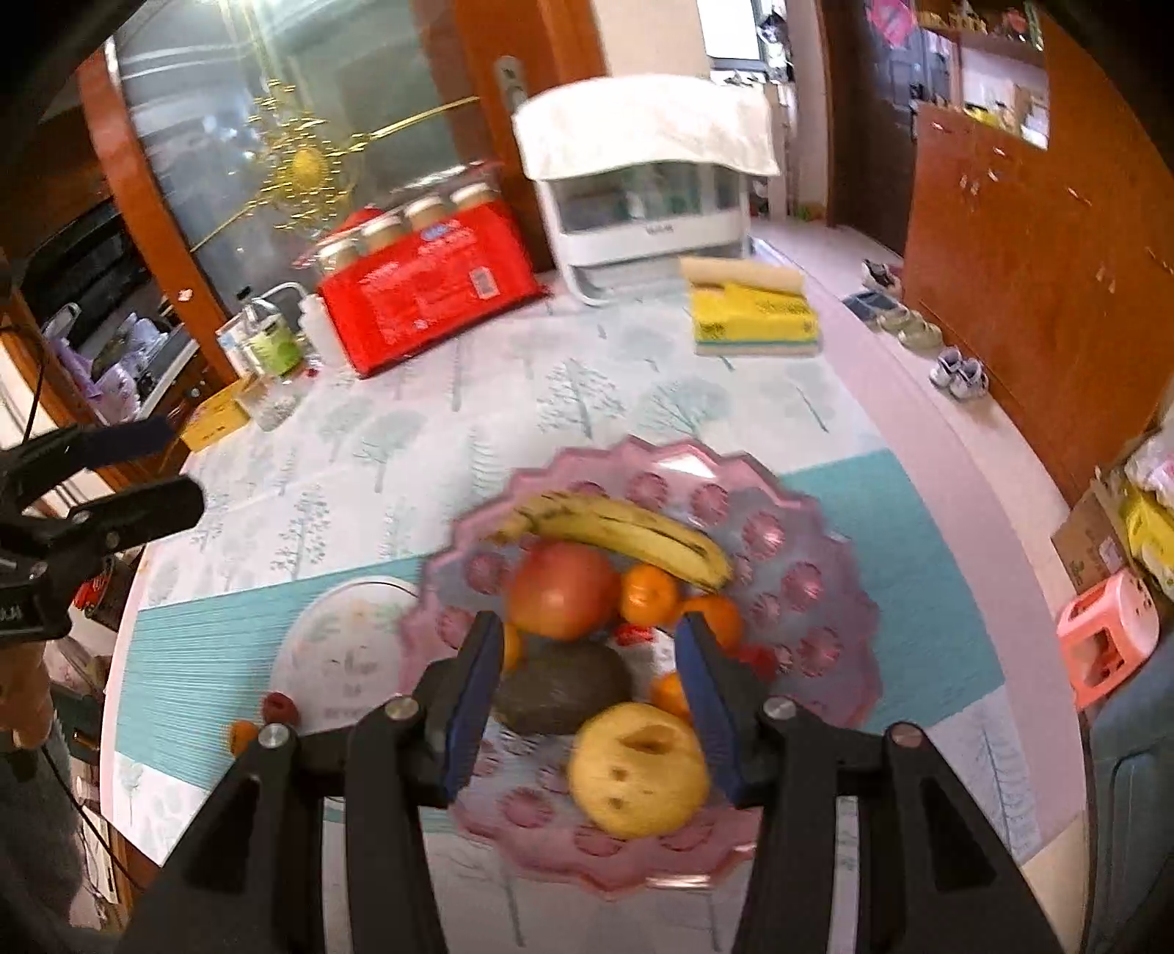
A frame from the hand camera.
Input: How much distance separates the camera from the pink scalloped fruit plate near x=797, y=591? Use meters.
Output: 0.247 m
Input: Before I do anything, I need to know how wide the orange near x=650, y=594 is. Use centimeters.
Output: 3.7 cm
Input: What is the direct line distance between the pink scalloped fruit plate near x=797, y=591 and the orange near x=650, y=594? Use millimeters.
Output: 91 mm
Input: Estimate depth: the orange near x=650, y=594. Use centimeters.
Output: 26.9 cm
